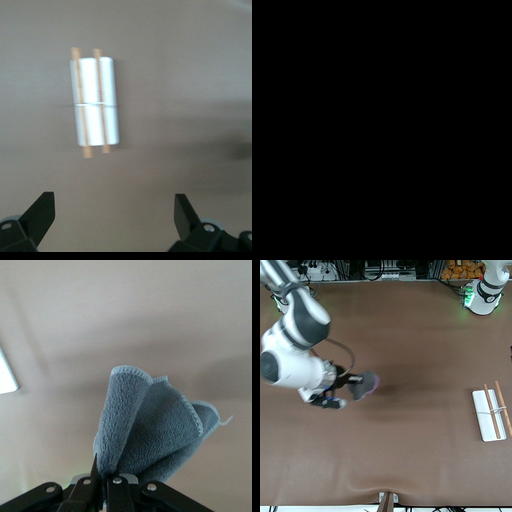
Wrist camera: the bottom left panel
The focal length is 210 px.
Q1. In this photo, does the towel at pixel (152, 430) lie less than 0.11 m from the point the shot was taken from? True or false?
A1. false

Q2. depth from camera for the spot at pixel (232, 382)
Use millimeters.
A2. 376 mm

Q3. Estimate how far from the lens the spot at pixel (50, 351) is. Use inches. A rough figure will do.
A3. 20 in

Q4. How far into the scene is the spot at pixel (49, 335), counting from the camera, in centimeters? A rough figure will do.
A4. 50 cm

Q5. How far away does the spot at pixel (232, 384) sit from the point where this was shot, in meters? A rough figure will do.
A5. 0.38 m

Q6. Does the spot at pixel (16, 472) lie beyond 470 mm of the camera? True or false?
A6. true

